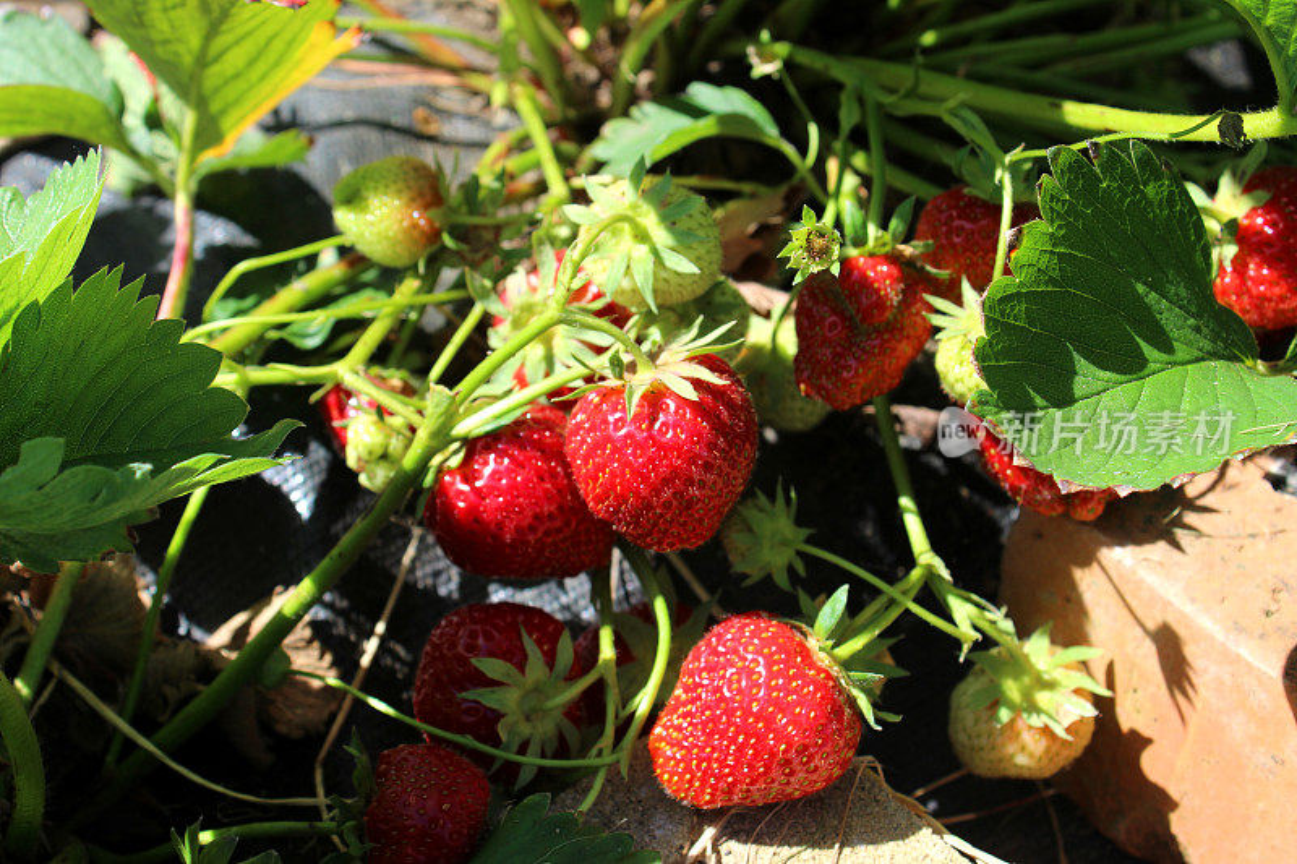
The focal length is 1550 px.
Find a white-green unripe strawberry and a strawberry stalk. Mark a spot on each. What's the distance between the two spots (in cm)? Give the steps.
White-green unripe strawberry: at (650, 242), depth ≈ 26.1 cm
Strawberry stalk: at (451, 735), depth ≈ 24.9 cm
Difference across the image ≈ 8.7 cm
Depth difference = 26.1 - 24.9 = 1.2 cm
Straight-line distance = √(difference across the image² + depth difference²) = √(8.7² + 1.2²) = 8.8 cm
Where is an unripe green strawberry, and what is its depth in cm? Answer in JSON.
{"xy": [1023, 710], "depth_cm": 26.7}
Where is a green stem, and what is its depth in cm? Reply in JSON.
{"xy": [287, 611], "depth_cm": 25.3}
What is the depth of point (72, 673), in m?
0.270
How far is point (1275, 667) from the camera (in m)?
0.259
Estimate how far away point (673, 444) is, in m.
0.245
